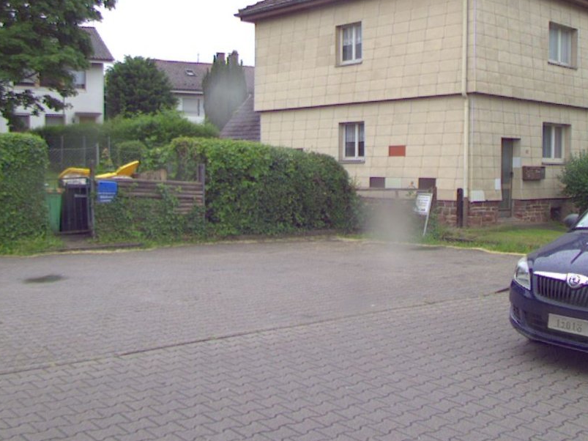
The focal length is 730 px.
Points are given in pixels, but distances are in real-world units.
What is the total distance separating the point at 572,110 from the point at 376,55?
236 inches

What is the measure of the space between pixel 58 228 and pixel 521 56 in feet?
39.2

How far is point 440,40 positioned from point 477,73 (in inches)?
54.0

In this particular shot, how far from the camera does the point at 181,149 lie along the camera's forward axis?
16.4 meters

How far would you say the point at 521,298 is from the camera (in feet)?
19.3

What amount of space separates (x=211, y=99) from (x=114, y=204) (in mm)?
23954

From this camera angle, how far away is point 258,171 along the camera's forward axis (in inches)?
639

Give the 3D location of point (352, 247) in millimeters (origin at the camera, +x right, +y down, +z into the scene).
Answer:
(1177, 523, 14674)

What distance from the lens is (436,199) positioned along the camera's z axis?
16.8 m

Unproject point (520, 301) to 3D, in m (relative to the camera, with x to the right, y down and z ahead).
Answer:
(1.85, 0.63, 5.97)

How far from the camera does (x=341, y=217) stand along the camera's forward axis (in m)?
18.1

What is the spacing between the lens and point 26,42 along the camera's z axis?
30101 mm

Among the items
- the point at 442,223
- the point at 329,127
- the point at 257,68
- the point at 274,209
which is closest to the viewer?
the point at 274,209

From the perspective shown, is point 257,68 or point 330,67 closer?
point 330,67

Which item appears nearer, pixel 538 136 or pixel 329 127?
pixel 538 136

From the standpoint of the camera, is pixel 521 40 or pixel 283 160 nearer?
pixel 283 160

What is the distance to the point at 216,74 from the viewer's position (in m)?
37.3

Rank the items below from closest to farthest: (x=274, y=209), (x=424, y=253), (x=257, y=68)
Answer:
(x=424, y=253), (x=274, y=209), (x=257, y=68)

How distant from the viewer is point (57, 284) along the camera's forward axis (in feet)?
29.1

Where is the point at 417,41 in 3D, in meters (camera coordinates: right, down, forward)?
(3.13, -4.38, 18.30)

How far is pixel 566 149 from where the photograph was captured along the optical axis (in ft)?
68.8

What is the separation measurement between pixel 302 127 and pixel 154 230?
8.41 meters

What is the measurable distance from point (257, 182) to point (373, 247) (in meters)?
3.18
